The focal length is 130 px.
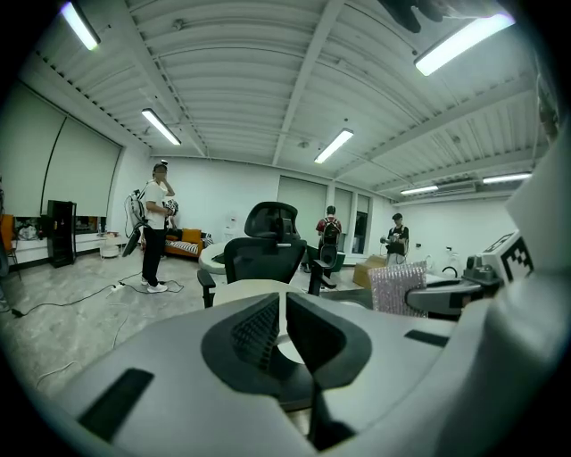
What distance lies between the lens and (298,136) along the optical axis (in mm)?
2266

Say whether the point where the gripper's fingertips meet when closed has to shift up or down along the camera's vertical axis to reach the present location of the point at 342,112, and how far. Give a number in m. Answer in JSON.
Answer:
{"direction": "up", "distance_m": 1.770}

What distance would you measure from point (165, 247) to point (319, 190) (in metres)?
4.511

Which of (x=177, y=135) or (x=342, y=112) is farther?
(x=177, y=135)

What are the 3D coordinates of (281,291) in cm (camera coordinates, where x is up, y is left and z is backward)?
(-25.1, 1.4, -49.6)

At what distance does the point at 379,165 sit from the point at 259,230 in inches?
133.15

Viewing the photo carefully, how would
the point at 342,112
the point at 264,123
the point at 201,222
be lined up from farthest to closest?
the point at 201,222, the point at 264,123, the point at 342,112

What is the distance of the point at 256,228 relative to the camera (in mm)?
622

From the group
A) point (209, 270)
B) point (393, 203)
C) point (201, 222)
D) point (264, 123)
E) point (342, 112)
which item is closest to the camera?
point (342, 112)

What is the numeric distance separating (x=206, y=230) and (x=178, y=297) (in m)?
2.225

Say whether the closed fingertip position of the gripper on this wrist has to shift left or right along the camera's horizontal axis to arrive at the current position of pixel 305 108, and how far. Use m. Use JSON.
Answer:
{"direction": "right", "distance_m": 0.300}

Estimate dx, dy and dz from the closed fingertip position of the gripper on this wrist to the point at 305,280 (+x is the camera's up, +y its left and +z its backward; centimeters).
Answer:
(-111.5, -44.0, -268.9)

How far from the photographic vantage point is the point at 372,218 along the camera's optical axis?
430.9cm

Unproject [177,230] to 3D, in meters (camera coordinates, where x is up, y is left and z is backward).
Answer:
(-0.096, 2.850, -3.041)

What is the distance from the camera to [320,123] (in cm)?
190.1

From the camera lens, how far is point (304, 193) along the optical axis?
390.2cm

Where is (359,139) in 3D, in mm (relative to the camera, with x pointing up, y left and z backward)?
(1644, -1406, -2074)

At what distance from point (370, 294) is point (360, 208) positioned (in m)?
4.436

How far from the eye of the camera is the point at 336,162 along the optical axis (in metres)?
3.131

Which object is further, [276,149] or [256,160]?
[256,160]

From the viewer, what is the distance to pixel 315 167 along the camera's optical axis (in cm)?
362.8

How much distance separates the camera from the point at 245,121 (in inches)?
80.14

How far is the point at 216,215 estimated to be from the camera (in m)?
3.354

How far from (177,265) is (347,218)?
4.861 metres

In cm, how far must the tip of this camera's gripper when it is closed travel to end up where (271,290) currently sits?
44.8

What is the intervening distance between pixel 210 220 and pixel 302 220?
2564 millimetres

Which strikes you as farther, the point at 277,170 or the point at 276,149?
the point at 277,170
